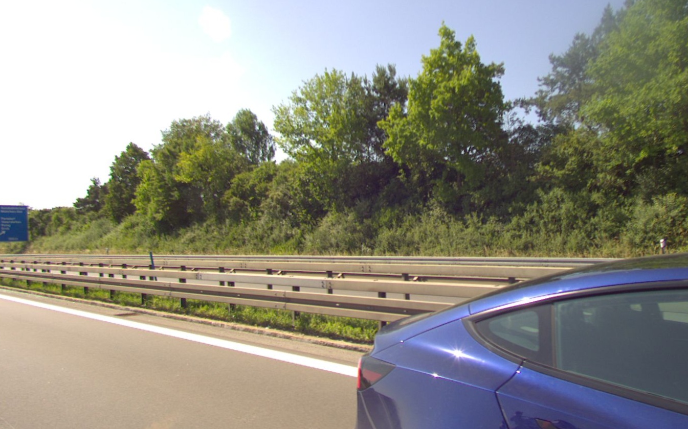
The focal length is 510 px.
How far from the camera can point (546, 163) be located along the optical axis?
96.2ft

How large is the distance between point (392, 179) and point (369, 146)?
5074mm

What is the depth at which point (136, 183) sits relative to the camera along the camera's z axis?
67821 millimetres

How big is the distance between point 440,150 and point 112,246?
45.1 meters

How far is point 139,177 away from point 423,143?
49702 mm

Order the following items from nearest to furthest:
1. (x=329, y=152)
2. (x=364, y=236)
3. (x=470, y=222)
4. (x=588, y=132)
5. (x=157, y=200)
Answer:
(x=588, y=132)
(x=470, y=222)
(x=364, y=236)
(x=329, y=152)
(x=157, y=200)

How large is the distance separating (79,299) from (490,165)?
23088 mm

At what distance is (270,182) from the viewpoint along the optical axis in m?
45.5

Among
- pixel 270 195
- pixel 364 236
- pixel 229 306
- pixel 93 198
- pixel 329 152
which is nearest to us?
pixel 229 306

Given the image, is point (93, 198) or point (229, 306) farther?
point (93, 198)

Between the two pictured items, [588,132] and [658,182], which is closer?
[658,182]

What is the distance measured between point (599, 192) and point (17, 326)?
2196cm

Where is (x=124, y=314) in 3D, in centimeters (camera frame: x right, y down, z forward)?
(-502, 225, 1206)

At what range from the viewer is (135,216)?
66729 mm

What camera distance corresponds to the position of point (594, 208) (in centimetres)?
2347

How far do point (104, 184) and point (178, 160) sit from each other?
31587 mm

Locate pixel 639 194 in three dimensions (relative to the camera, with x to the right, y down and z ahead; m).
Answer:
(13.37, -0.90, 22.19)

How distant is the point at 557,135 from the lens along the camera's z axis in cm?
2536

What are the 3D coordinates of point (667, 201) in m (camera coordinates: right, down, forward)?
(13.76, -0.55, 20.73)

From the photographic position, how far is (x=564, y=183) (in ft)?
81.2

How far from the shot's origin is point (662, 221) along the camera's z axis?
20.3 m

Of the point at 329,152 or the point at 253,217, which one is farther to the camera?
the point at 253,217

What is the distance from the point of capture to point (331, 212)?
37.7 metres
